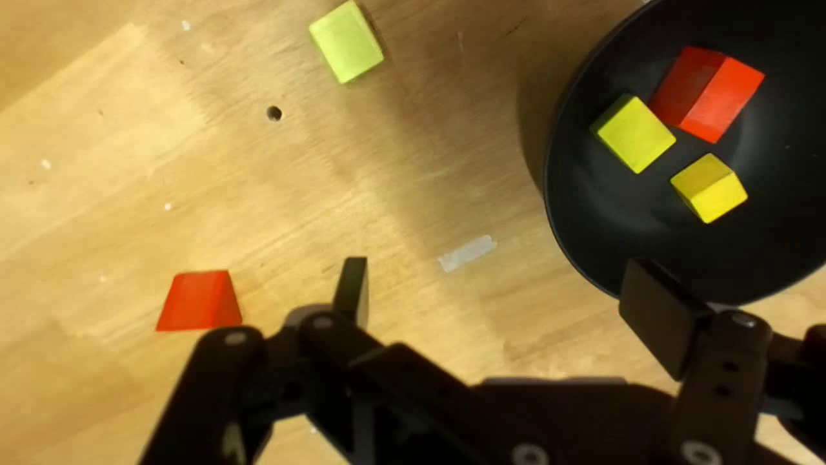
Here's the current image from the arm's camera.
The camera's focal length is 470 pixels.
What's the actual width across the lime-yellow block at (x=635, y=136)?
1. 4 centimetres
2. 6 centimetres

1.

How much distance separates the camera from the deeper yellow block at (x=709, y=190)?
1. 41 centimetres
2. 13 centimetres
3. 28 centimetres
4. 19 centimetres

3.

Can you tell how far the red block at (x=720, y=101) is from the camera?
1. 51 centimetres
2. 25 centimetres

2.

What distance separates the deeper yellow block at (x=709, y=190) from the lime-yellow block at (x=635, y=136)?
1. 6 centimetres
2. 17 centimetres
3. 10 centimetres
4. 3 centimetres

1.

